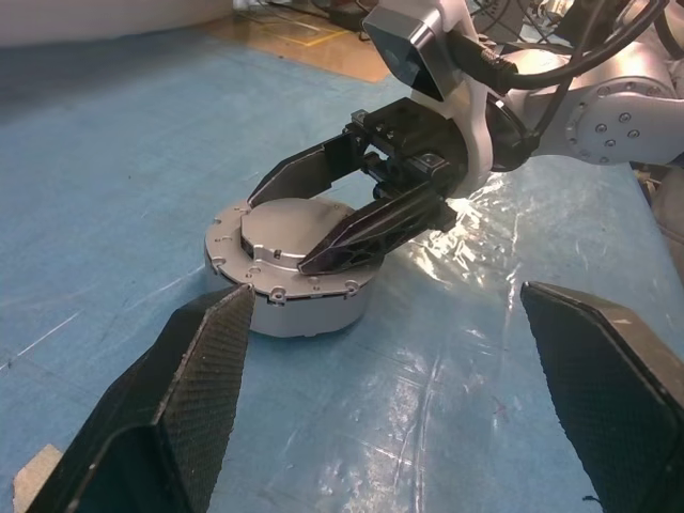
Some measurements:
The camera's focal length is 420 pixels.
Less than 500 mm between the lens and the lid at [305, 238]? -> yes
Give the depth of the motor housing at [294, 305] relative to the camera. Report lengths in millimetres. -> about 189 mm
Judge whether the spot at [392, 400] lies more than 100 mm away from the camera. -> yes
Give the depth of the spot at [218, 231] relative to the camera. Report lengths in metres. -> about 0.22 m
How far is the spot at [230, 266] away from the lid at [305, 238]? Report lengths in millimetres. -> about 38 mm
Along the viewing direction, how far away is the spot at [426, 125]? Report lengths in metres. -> about 0.21 m
